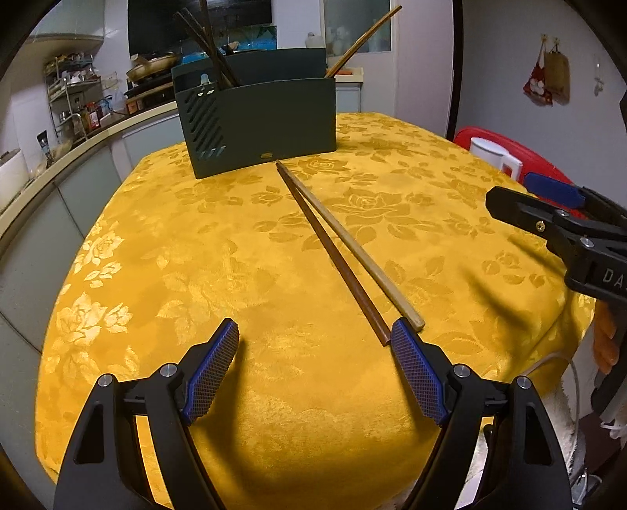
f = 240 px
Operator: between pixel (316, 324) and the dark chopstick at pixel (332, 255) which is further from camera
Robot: The dark chopstick at pixel (332, 255)
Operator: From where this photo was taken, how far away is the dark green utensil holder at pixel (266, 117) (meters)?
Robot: 0.269 metres
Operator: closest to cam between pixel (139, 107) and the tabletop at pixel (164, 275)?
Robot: The tabletop at pixel (164, 275)
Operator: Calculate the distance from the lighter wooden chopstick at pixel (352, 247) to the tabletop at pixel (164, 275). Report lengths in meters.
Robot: 0.148 metres
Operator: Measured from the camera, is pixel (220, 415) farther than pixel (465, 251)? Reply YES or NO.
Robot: NO
